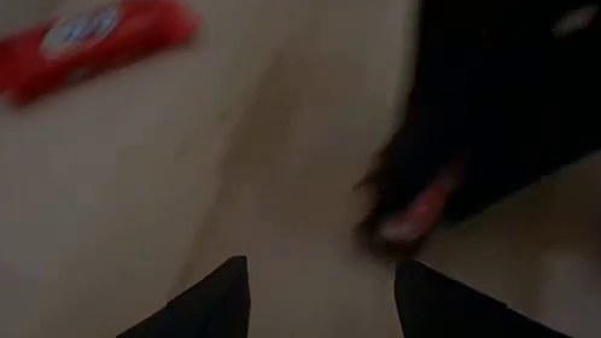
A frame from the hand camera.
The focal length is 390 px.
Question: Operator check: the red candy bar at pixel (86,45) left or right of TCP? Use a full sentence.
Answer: In the photo, the red candy bar at pixel (86,45) is found to the left of the gripper.

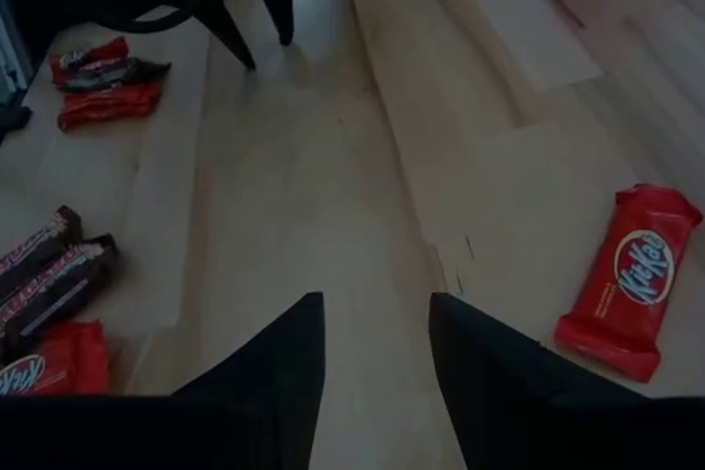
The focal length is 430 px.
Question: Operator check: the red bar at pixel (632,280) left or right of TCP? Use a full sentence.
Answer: In the photo, the red bar at pixel (632,280) is found to the right of the gripper.

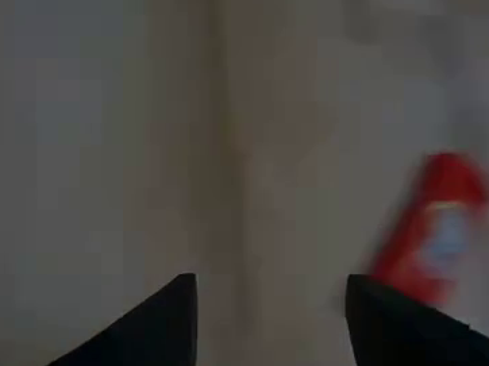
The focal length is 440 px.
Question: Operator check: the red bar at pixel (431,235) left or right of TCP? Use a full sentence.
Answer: In the photo, the red bar at pixel (431,235) is found to the right of the gripper.

